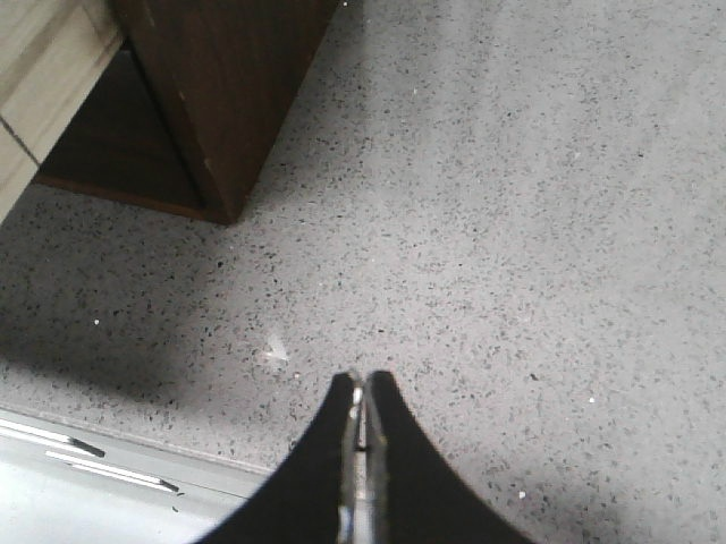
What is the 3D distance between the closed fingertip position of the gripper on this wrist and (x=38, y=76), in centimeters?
14.2

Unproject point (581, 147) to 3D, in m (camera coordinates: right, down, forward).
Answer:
(0.123, -0.065, 0.322)

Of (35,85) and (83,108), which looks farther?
(83,108)

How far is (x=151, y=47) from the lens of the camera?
0.20 meters

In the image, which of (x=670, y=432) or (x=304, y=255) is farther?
(x=304, y=255)

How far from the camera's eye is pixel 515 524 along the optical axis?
0.23 meters

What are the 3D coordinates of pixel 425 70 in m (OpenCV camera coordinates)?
(0.038, -0.121, 0.357)

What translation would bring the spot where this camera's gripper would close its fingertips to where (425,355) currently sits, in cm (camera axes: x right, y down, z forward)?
(2.7, 1.3, 14.4)

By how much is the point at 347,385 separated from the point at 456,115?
0.26 m

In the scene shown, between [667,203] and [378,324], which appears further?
[667,203]

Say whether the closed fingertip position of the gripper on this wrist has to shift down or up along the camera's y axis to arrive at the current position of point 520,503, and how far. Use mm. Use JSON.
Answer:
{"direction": "down", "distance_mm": 68}

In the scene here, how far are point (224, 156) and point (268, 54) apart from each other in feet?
0.21

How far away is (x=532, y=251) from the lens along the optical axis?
0.29 meters

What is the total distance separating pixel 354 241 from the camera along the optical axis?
0.29 m

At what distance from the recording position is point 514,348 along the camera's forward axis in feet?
0.86

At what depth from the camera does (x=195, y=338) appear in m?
0.27

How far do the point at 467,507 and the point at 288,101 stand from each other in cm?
29.8

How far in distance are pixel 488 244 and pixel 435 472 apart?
0.730ft

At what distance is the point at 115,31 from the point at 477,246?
188 mm

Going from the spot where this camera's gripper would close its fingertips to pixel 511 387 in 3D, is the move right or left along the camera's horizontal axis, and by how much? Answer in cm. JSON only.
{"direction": "right", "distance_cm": 6.5}

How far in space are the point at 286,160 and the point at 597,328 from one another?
7.41 inches

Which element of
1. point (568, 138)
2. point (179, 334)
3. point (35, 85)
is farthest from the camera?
point (568, 138)

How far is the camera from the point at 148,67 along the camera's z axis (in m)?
0.20

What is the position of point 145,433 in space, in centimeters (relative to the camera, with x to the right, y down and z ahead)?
(-9.8, 7.6, 24.7)

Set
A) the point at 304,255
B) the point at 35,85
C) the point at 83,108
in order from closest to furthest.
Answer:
1. the point at 35,85
2. the point at 83,108
3. the point at 304,255

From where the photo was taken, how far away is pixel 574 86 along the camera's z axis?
34.7 cm

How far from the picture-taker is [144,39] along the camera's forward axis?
0.19 meters
